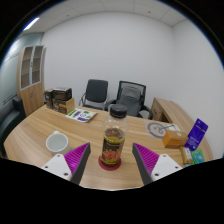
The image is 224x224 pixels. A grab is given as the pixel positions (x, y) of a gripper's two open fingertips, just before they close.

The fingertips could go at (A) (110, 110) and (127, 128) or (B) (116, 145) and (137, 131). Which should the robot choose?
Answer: A

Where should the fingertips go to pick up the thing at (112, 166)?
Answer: [[101, 112], [131, 127]]

